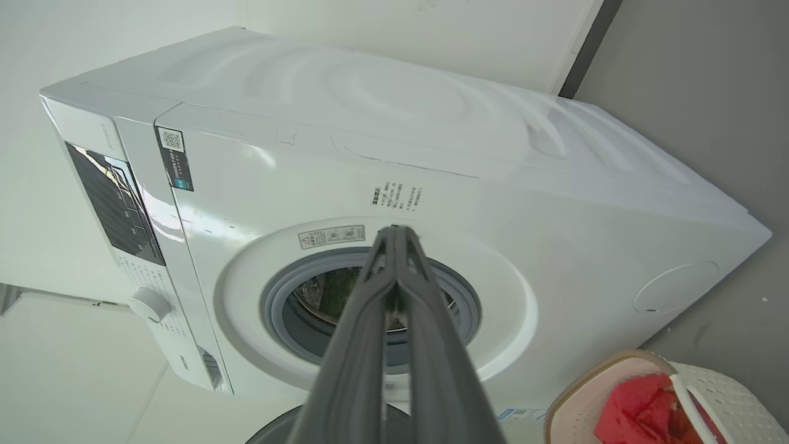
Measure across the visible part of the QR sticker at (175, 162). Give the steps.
Physical span ≈ 6.3 cm
Endpoints: (167, 128), (183, 189)
Span in pixels = sqrt((183 - 167)^2 + (189 - 128)^2) = 63 px
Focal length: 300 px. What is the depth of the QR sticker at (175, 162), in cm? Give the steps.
Distance = focal length * physical span / span in pixels = 300 * 6.3 / 63 = 30.0 cm
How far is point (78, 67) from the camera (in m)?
0.788
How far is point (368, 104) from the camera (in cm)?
40.5
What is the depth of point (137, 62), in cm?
36.3
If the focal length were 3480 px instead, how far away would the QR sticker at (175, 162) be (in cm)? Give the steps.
Distance = focal length * physical span / span in pixels = 3480 * 6.3 / 63 = 348.0 cm
